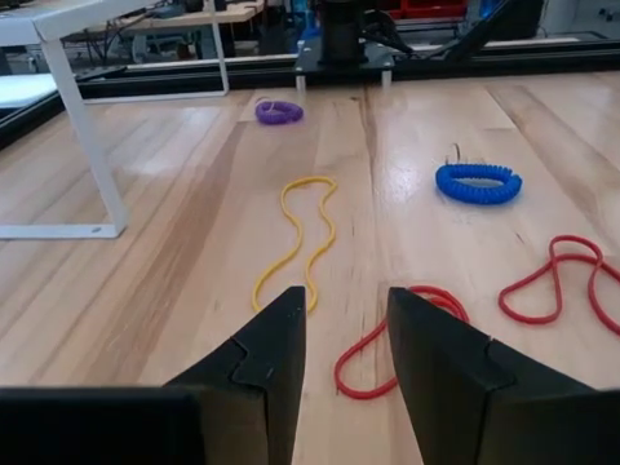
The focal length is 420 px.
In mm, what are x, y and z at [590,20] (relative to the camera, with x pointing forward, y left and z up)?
(3250, -2201, 1664)

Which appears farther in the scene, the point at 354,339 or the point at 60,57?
the point at 60,57

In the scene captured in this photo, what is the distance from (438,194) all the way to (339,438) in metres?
0.195

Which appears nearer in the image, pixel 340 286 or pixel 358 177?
pixel 340 286

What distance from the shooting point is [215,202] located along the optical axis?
0.318m

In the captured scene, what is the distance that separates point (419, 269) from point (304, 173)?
0.145 meters

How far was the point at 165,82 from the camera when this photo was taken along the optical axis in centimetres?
55.2

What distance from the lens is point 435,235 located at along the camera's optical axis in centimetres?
26.2

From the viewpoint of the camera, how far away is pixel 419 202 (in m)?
0.295

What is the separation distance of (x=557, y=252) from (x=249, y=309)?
0.583 feet

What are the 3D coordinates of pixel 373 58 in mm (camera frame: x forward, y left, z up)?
(527, -81, 219)

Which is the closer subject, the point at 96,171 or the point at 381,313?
the point at 381,313

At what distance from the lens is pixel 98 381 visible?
192mm

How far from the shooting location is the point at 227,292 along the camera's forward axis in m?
0.235

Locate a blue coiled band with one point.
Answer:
(478, 184)

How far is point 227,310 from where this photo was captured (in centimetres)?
22.3

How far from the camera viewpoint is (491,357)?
67 millimetres

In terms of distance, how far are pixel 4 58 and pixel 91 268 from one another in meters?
2.809
